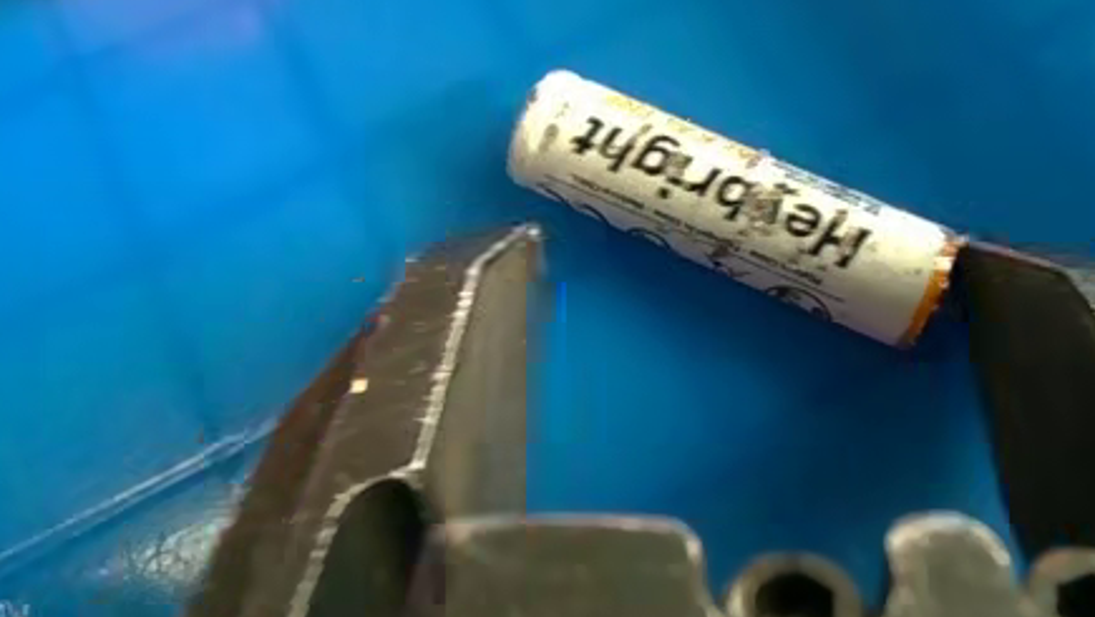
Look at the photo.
From one end to the other, the single battery at (x=733, y=225) is roughly 5 centimeters.
